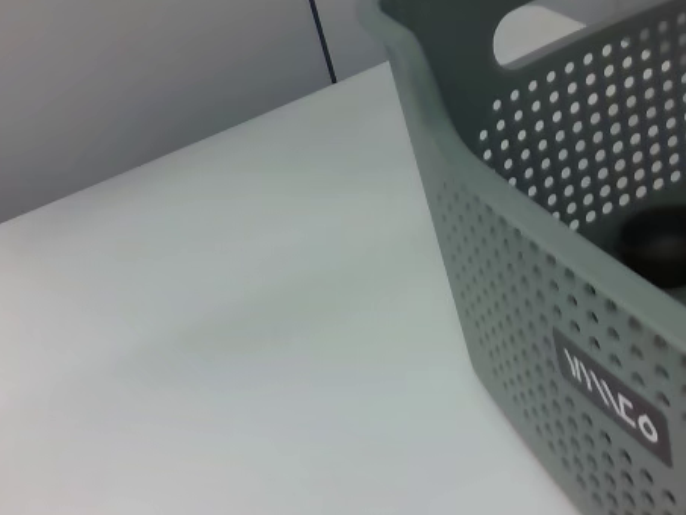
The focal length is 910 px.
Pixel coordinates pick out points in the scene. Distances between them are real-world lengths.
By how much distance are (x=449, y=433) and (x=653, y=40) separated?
0.211 meters

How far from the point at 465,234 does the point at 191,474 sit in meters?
0.198

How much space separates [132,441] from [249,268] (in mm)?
149

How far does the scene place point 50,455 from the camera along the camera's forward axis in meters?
0.498

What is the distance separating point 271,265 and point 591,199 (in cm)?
21.0

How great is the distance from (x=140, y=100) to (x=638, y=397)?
0.662 metres

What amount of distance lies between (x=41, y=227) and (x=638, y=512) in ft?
1.784

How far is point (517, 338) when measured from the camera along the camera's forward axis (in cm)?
35.1

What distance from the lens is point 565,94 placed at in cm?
44.2

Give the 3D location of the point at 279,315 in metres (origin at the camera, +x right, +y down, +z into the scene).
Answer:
(-0.038, 0.035, 0.545)

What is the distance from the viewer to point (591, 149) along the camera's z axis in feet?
1.510

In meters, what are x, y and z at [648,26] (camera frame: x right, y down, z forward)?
(0.144, -0.108, 0.443)

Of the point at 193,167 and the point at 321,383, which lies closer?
the point at 321,383

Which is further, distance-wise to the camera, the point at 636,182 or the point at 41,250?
the point at 41,250

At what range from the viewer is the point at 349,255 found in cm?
57.7

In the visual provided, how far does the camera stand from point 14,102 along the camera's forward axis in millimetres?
812

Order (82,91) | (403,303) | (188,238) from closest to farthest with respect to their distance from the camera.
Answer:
(403,303) < (188,238) < (82,91)

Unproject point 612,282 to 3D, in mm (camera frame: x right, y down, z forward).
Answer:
(72, 7, 248)

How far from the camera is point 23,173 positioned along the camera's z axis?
84.4 cm

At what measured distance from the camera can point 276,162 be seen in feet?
2.307

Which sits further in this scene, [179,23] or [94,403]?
[179,23]

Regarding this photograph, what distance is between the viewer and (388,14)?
0.368 m

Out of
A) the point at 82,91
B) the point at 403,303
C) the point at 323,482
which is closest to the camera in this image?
the point at 323,482
